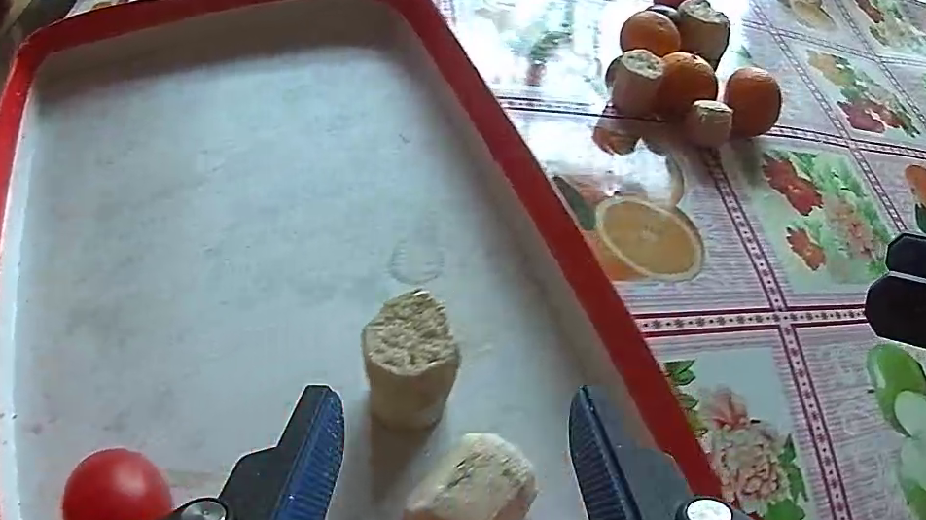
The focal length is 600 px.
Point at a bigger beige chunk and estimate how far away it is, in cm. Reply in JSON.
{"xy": [411, 355], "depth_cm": 15.3}
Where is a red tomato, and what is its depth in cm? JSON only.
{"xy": [114, 496], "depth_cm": 12.1}
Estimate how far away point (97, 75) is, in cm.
25.4
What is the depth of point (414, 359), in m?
0.152
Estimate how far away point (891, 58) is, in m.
0.407
